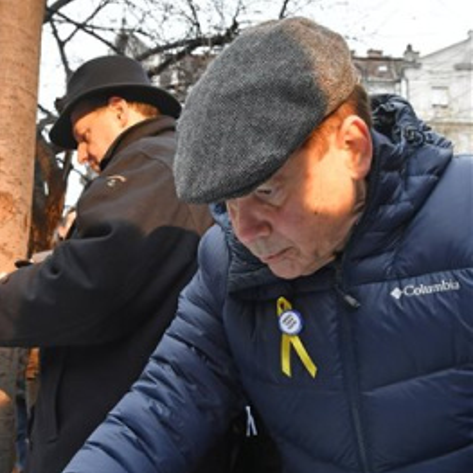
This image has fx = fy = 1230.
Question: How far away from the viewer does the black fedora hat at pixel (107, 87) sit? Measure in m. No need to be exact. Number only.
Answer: 2.70

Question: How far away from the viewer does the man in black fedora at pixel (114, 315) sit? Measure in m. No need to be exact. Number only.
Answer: 2.46

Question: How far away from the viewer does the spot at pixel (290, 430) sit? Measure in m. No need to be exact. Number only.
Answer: 1.94

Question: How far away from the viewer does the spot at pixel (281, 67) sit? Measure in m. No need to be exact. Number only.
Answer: 1.74

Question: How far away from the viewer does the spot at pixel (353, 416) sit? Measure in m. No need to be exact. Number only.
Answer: 1.84

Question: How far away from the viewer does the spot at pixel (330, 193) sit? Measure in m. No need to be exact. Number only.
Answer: 1.80

